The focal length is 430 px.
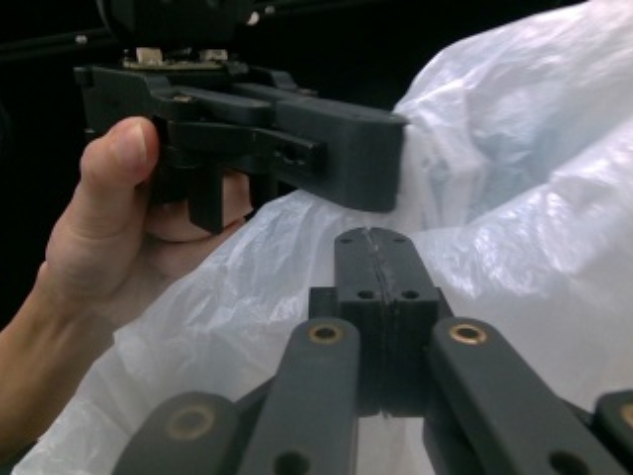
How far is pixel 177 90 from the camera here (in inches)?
6.29

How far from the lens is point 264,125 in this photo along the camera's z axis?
0.154 meters

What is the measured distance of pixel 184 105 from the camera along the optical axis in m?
0.150

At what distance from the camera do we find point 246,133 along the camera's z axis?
148 millimetres

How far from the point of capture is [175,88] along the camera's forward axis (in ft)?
0.537

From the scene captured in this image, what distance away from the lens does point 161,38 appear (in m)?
0.173
